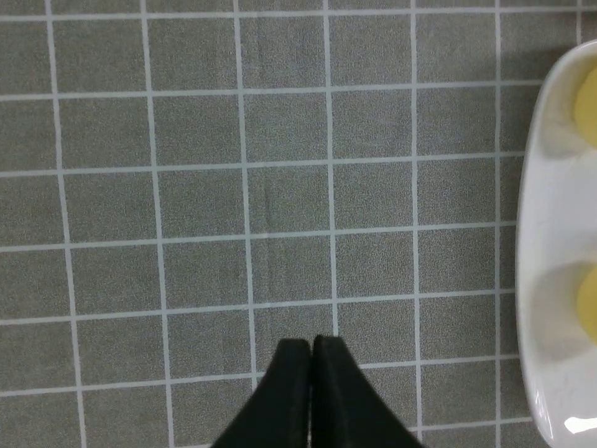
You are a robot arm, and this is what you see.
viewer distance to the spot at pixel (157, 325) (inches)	12.3
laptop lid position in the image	no laptop lid visible
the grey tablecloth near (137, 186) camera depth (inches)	12.0
